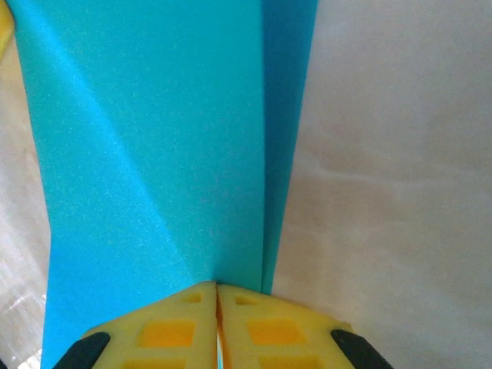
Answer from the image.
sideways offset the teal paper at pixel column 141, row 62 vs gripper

2.0 centimeters to the left

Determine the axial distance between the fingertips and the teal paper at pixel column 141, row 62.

0.8 centimeters

